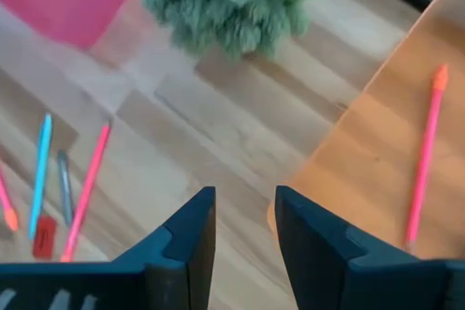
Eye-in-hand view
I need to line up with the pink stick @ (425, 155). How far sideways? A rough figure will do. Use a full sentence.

The left/right gap between the gripper fingers and the pink stick @ (425, 155) measures 19 centimetres right.

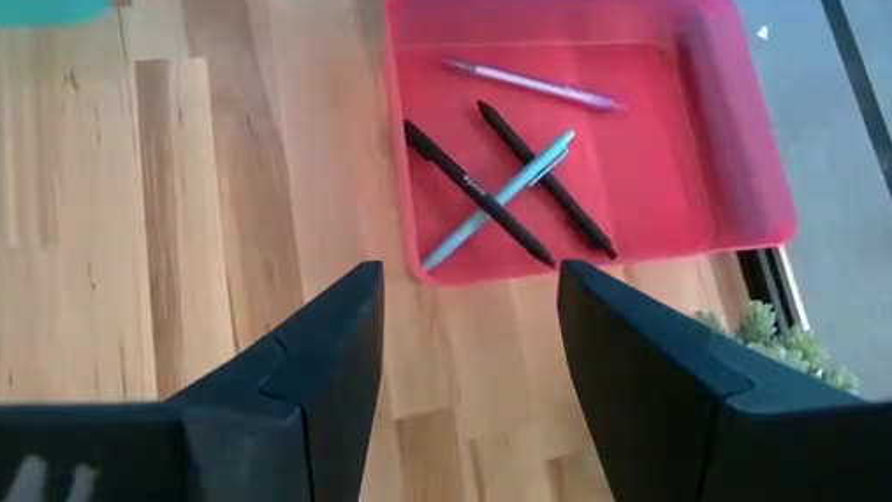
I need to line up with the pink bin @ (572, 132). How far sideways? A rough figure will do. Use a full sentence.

The left/right gap between the gripper fingers and the pink bin @ (572, 132) measures 9 centimetres right.

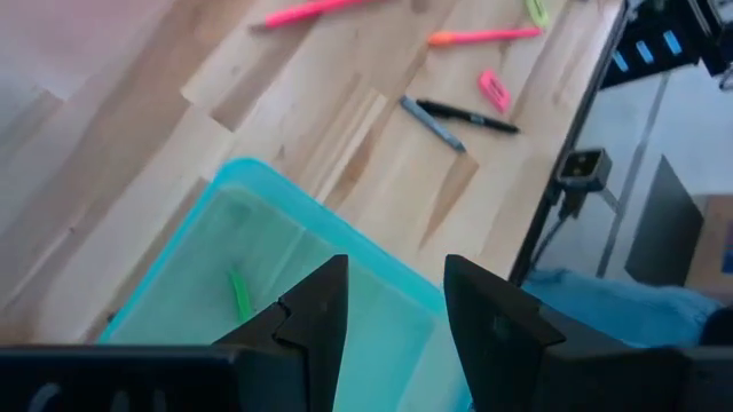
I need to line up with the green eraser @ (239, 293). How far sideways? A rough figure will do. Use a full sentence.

The left/right gap between the gripper fingers and the green eraser @ (239, 293) measures 11 centimetres left.

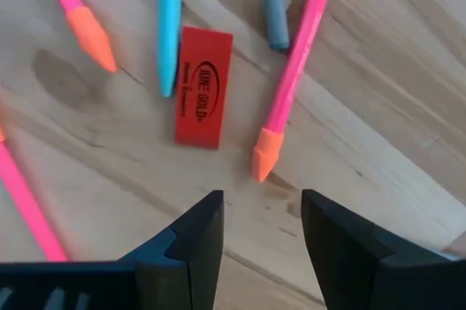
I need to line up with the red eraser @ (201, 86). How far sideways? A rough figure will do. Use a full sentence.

The left/right gap between the gripper fingers and the red eraser @ (201, 86) measures 3 centimetres left.

